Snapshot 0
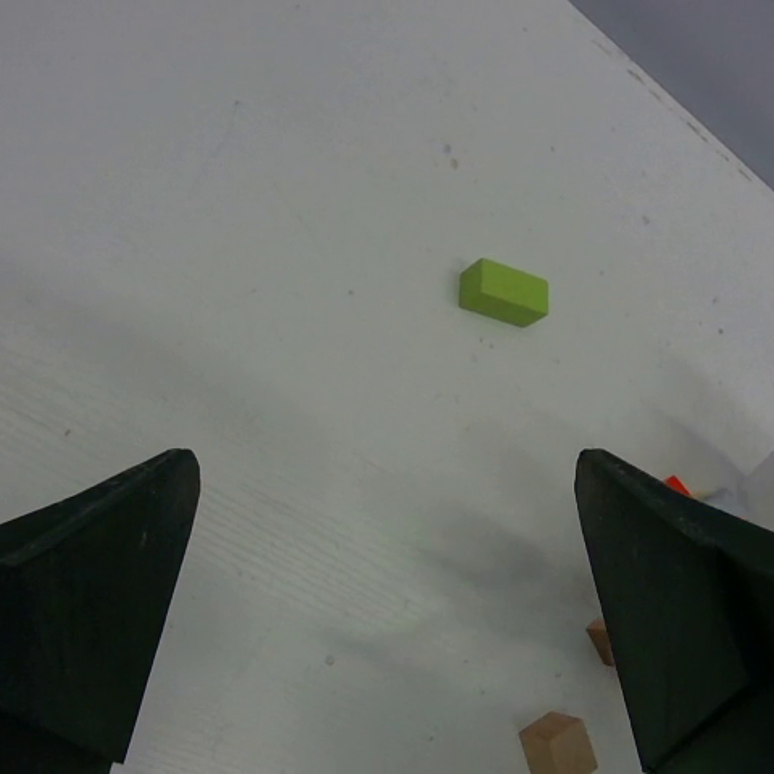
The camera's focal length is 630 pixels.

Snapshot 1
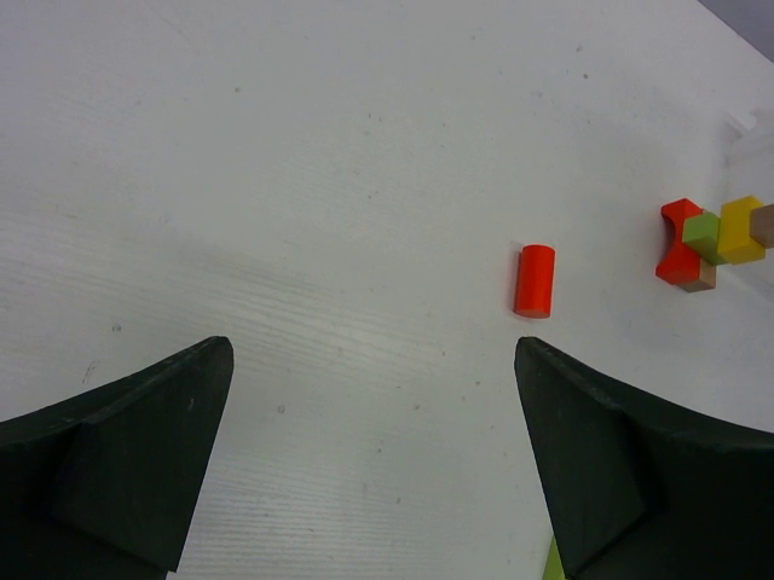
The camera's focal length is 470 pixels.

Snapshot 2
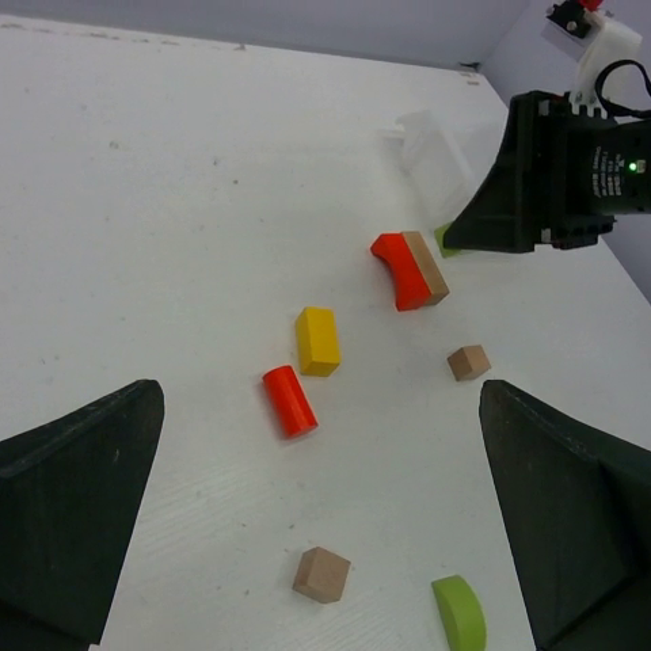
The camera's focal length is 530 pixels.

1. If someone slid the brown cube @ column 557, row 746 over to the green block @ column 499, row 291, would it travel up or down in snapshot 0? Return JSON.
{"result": "up"}
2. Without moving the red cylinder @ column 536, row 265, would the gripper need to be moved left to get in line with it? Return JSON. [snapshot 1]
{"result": false}
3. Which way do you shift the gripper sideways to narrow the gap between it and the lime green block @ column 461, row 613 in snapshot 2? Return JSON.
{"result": "right"}
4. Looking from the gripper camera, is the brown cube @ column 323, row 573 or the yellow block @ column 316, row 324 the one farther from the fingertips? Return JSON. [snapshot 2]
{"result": "yellow block"}
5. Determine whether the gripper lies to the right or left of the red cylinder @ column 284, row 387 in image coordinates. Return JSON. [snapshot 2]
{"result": "right"}
